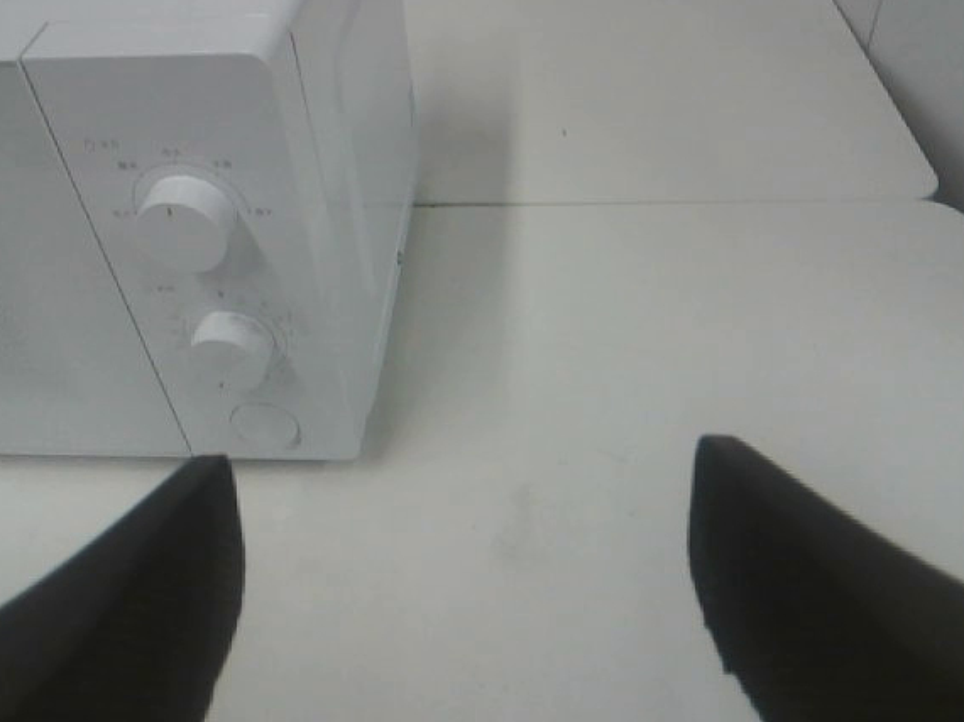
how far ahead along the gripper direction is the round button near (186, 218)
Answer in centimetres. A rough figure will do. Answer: about 22 cm
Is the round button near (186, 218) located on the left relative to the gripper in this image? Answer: yep
